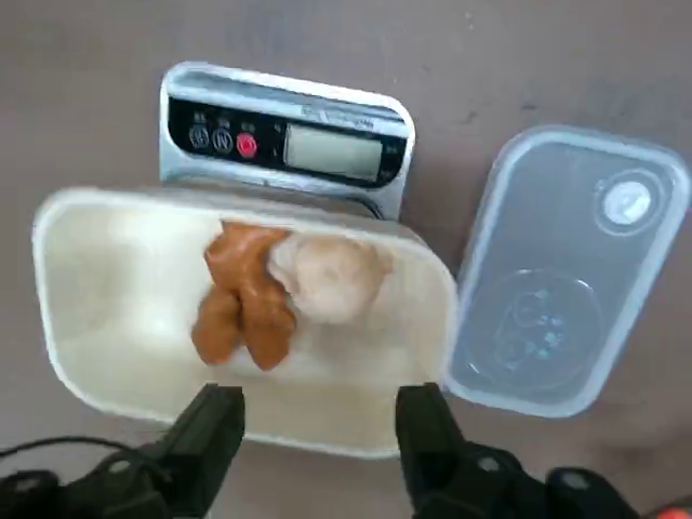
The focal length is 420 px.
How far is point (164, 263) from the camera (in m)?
0.26
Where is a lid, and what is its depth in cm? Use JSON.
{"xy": [582, 210], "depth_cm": 25.2}
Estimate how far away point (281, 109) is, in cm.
23.4
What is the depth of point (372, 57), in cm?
23.6
